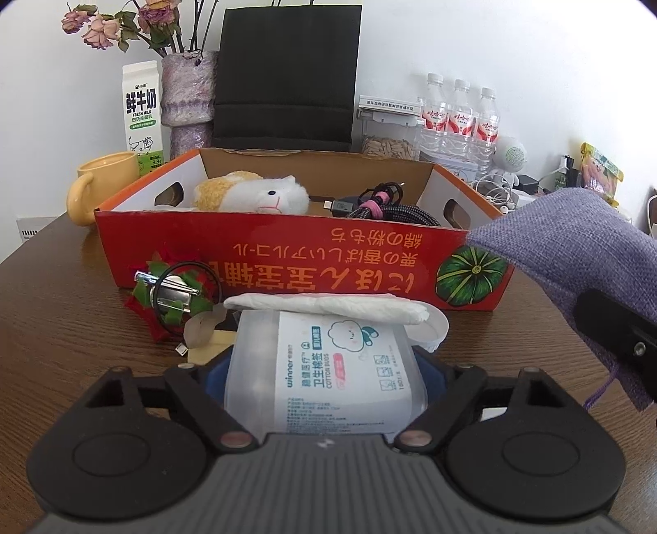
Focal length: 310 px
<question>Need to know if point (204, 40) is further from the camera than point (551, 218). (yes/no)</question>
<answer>Yes.</answer>
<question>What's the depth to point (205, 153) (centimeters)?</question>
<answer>37.0</answer>
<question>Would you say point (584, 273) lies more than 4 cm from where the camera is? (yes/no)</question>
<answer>Yes.</answer>
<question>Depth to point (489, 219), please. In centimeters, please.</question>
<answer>24.1</answer>
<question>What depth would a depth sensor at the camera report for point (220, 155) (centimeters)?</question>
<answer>37.4</answer>
